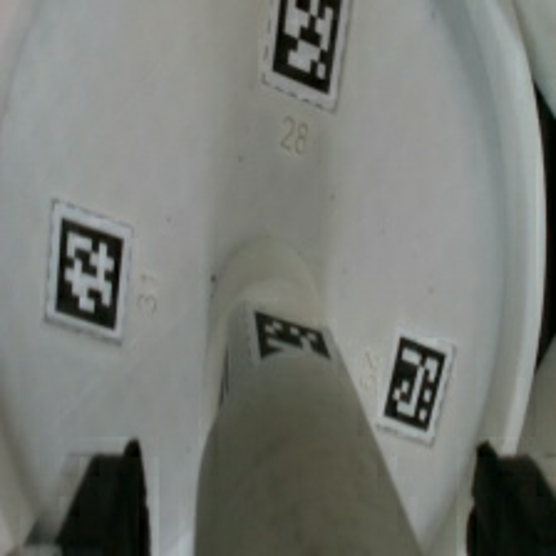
Which one is farther, camera-wise: the spot at pixel (x=376, y=455) or the spot at pixel (x=122, y=60)?

spot at pixel (x=122, y=60)

What's the camera depth reading for the spot at pixel (x=281, y=348) (mm)? Digits only.

94

Depth of the spot at pixel (x=266, y=115) from the viewer (mm)? Digits only.

132

Can you tell how far the spot at pixel (x=512, y=301) is from the camera (mm)? Digits only.

150

Please estimate how far the spot at pixel (x=376, y=455) lies from the spot at pixel (x=95, y=152). (in mm) Digits only.

104

